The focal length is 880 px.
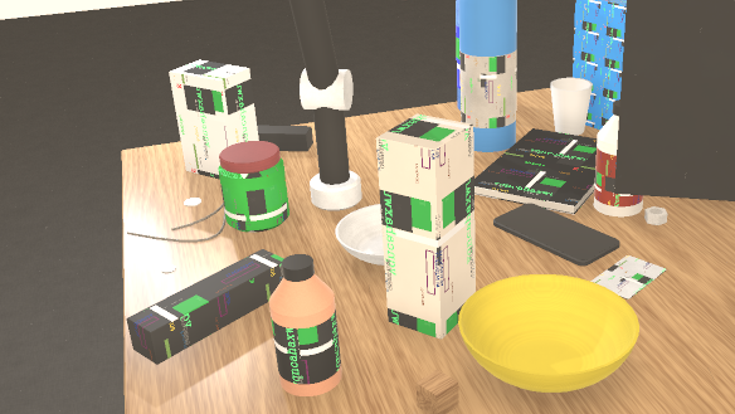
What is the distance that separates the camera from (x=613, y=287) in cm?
100.6

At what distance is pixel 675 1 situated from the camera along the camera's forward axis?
78.9 cm

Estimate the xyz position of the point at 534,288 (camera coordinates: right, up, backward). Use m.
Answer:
(0.180, -0.088, -0.944)

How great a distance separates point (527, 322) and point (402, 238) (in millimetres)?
165

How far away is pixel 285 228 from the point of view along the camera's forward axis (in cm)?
119.6

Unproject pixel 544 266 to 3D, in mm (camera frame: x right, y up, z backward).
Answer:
(215, -72, -1061)

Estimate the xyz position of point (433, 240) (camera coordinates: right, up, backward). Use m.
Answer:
(0.067, -0.034, -0.890)

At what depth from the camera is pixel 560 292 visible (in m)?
0.939

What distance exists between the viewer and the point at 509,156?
132.9 centimetres

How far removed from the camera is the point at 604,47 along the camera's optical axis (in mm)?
1369

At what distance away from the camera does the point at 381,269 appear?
1.080 metres

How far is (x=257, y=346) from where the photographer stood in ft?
3.132

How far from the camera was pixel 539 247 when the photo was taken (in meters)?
1.101
